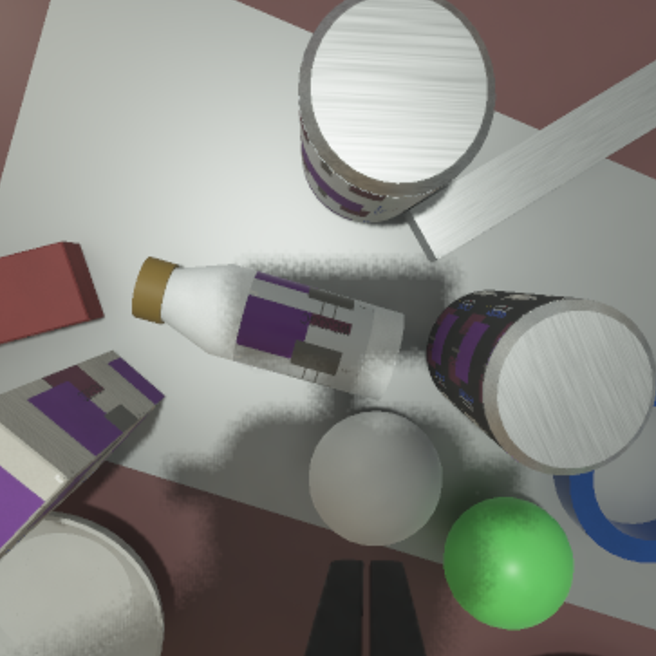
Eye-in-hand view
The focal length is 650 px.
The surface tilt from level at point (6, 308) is 0 degrees.
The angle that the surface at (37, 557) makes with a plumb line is 90 degrees.
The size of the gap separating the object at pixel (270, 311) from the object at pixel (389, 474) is 0.5 centimeters.
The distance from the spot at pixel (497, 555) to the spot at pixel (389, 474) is 6.9 centimeters.
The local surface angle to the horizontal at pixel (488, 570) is 37 degrees.
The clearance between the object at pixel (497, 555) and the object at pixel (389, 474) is 1.8 centimeters.
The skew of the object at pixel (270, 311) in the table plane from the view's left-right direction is 16 degrees.
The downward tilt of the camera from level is 85 degrees.
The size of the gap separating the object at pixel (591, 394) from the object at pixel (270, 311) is 2.0 centimeters.
